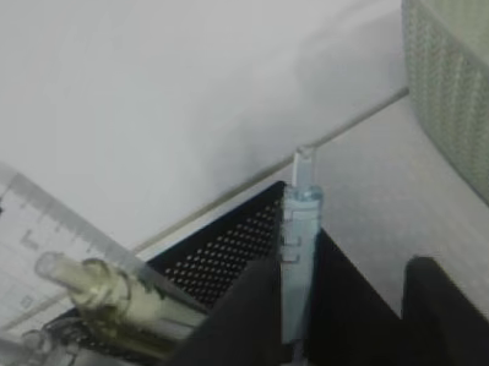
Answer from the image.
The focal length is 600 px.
The sideways correction needed to align the end effector with the ruler located at (6, 238) is 2.7 in to the left.
The range from the camera to the ruler located at (6, 238) is 4.8 in.
